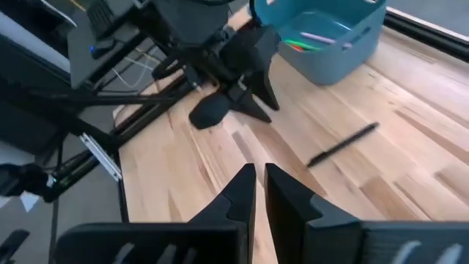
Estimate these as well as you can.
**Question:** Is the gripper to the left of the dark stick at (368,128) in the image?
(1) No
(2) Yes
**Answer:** (2) Yes

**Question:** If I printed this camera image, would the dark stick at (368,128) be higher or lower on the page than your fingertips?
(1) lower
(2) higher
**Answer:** (2) higher

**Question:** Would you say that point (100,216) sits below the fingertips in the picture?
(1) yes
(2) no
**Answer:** (1) yes

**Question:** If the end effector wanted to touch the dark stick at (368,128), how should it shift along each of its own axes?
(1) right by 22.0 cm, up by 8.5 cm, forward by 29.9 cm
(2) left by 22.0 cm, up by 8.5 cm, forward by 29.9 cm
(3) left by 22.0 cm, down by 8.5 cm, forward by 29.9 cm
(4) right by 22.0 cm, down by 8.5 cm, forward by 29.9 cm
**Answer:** (4) right by 22.0 cm, down by 8.5 cm, forward by 29.9 cm

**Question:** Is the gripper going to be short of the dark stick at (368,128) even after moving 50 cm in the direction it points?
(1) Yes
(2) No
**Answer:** (2) No

